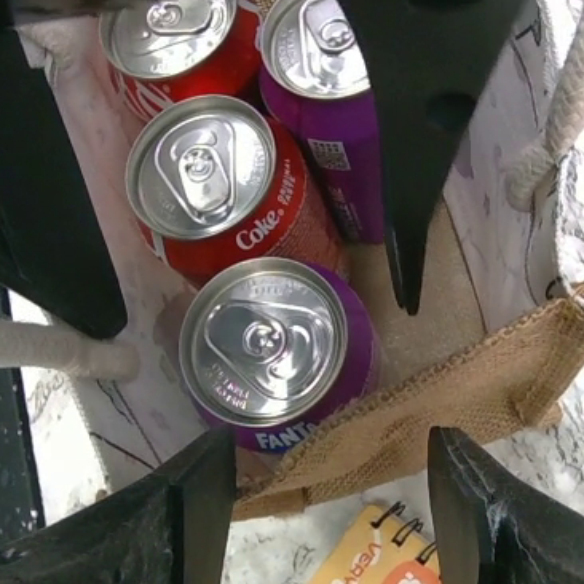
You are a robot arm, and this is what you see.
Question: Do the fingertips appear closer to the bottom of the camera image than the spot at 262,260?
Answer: Yes.

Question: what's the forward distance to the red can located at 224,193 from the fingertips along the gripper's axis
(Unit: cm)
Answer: The fingertips would come level with the red can located at 224,193 after a forward move of 9.4cm.

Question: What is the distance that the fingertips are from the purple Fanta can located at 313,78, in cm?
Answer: The straight-line distance between the gripper tips and the purple Fanta can located at 313,78 is 13.2cm.

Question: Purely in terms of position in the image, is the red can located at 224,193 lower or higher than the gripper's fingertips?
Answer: The red can located at 224,193 is higher in the image.

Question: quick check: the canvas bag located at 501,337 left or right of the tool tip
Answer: To center on the canvas bag, the arm must translate right.

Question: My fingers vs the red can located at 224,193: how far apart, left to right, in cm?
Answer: The lateral move that lines the hand up with the red can located at 224,193 is 3.7cm to the left.

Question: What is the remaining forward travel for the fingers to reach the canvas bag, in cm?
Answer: Along the gripper's pointing direction, the canvas bag lies ahead of the fingertips by 2.0cm.

